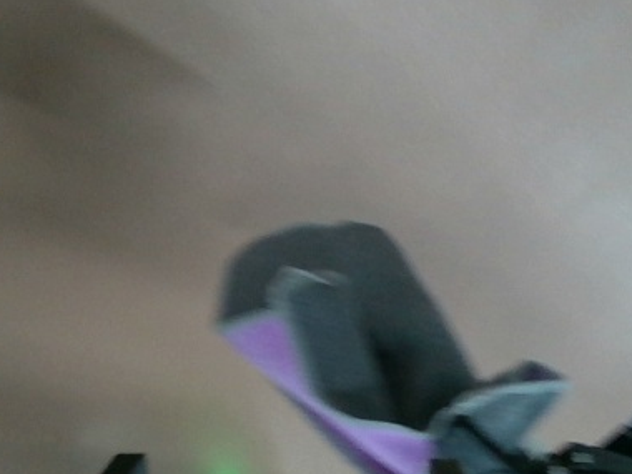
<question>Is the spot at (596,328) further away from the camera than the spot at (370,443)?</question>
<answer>Yep</answer>
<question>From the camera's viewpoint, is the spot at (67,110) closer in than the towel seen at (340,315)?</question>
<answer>Nope</answer>
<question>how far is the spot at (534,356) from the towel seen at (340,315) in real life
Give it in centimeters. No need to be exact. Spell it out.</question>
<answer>Seventy-eight centimetres</answer>
